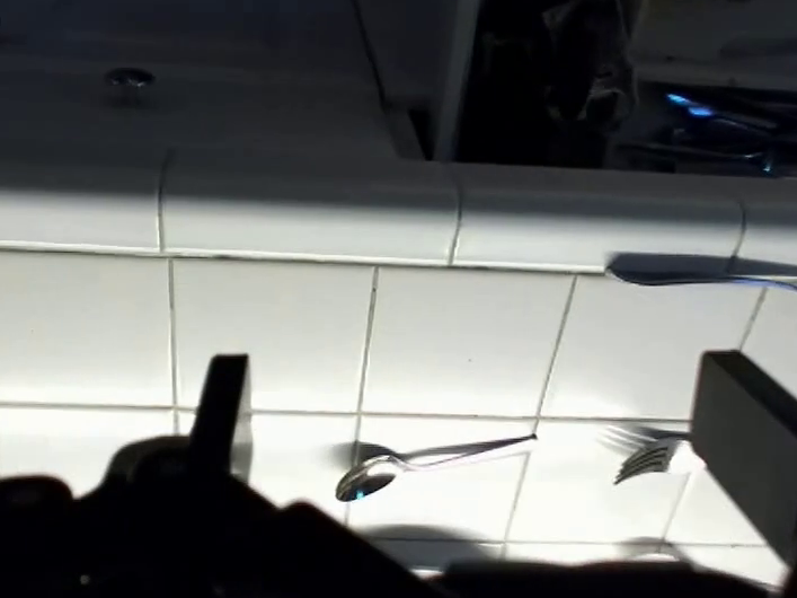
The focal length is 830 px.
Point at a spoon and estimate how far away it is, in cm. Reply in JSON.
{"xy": [378, 469], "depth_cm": 51.7}
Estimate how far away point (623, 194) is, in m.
0.449
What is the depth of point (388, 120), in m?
0.578
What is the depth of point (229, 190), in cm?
43.2
